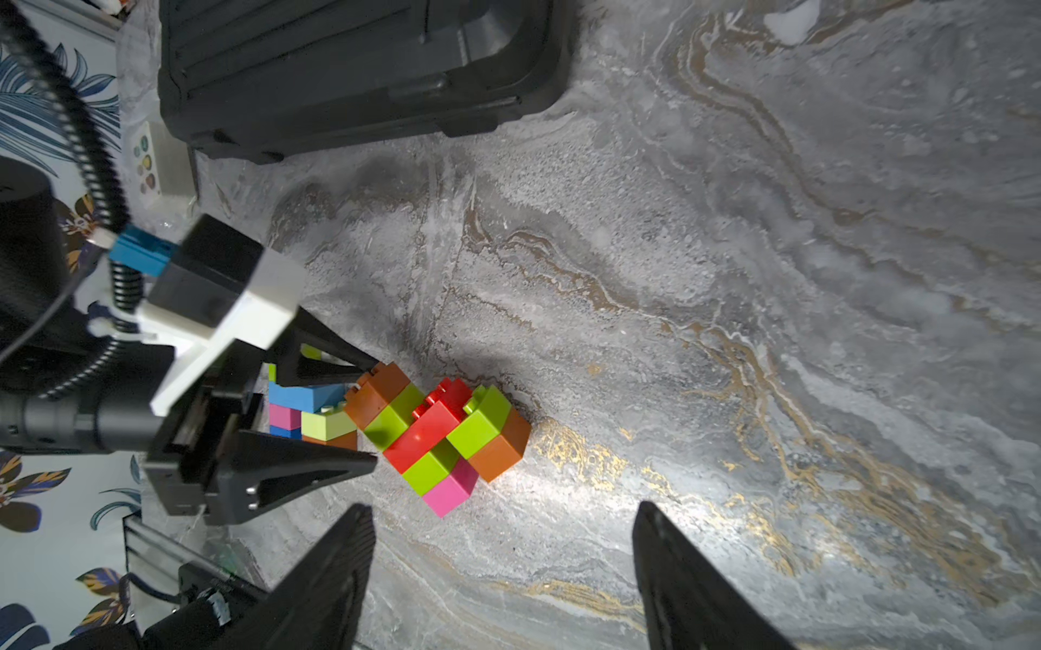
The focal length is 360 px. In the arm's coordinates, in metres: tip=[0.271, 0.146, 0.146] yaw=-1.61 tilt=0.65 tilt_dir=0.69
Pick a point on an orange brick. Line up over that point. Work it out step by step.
Orange brick: pixel (500, 454)
Where the gripper would land: (612, 411)
Offset right in the picture ≈ -0.059 m
Offset up in the picture ≈ -0.024 m
Picture right, in the arm's axes = (cos(yaw), sin(yaw)) = (cos(-1.61), sin(-1.61)) = (-0.039, -0.999)
Picture up, in the arm's axes = (-sin(yaw), cos(yaw)) = (0.999, -0.039)
Move = offset right × picture right + offset up × picture up = -0.059 × (-0.039, -0.999) + (-0.024) × (0.999, -0.039) = (-0.022, 0.060) m
Target = tip + move = (0.271, 0.146) + (-0.022, 0.060) = (0.249, 0.206) m
Length of the move = √((-0.022)² + 0.060²) = 0.064 m
Already lined up (within 0.02 m)? 0.064 ≥ 0.02, so no
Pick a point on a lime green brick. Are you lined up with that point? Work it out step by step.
Lime green brick: pixel (392, 423)
Where the gripper would land: (612, 411)
Offset right in the picture ≈ -0.129 m
Offset up in the picture ≈ -0.011 m
Picture right, in the arm's axes = (cos(yaw), sin(yaw)) = (cos(-1.61), sin(-1.61)) = (-0.039, -0.999)
Picture up, in the arm's axes = (-sin(yaw), cos(yaw)) = (0.999, -0.039)
Move = offset right × picture right + offset up × picture up = -0.129 × (-0.039, -0.999) + (-0.011) × (0.999, -0.039) = (-0.006, 0.129) m
Target = tip + move = (0.271, 0.146) + (-0.006, 0.129) = (0.265, 0.275) m
Length of the move = √((-0.006)² + 0.129²) = 0.129 m
Lined up (within 0.02 m)? 0.129 ≥ 0.02, so no
